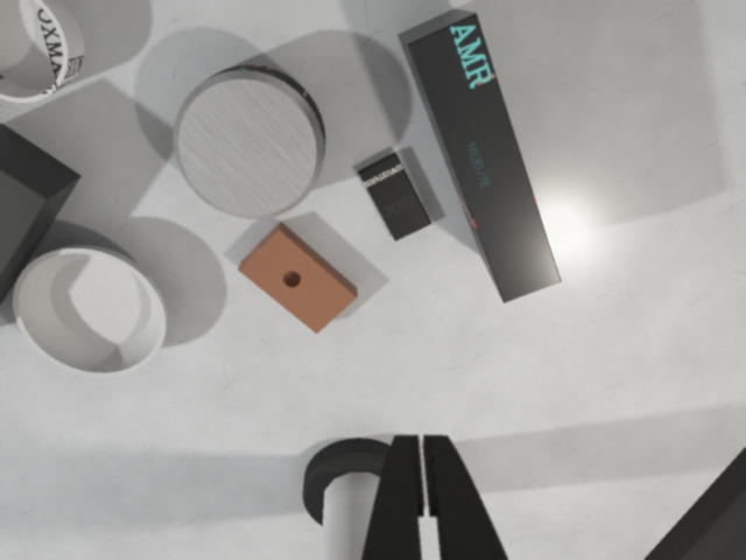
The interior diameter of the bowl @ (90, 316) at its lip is 0.090 meters.
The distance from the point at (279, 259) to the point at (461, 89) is 0.162 meters.
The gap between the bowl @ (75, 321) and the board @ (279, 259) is 0.052 meters.
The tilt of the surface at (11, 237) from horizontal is 0 deg.
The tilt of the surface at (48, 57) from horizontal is 0 deg.
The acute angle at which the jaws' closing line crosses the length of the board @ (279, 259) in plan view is 46 deg.
